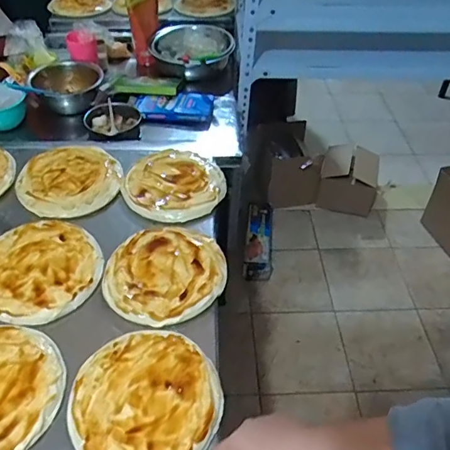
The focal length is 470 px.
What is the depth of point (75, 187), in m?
0.932
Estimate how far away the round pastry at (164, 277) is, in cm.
77.7
